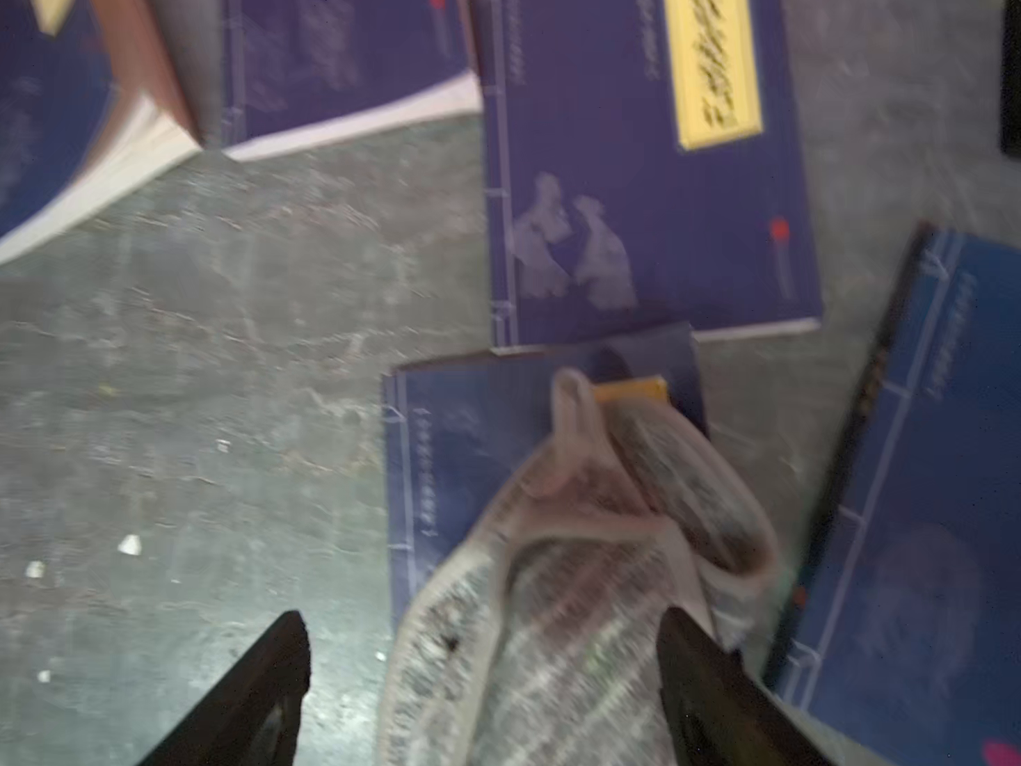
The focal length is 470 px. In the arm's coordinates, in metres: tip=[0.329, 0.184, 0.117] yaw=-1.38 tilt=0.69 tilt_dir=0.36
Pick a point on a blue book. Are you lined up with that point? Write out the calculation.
Blue book: at (648, 203)
Spot straight below the gripper: (506, 588)
Offset right in the picture: about 0.060 m
Offset up in the picture: about 0.142 m
Picture right, in the arm's axes = (cos(yaw), sin(yaw)) = (cos(-1.38), sin(-1.38)) = (0.190, -0.982)
Picture up, in the arm's axes = (-sin(yaw), cos(yaw)) = (0.982, 0.190)
Move = offset right * picture right + offset up * picture up = 0.060 * (0.190, -0.982) + 0.142 * (0.982, 0.190) = (0.151, -0.032) m
New position = tip + move = (0.329, 0.184) + (0.151, -0.032) = (0.480, 0.152) m
Distance to move = sqrt(0.151^2 + (-0.032)^2) = 0.154 m
Lined up (within 0.02 m)? 0.154 >= 0.02, so no
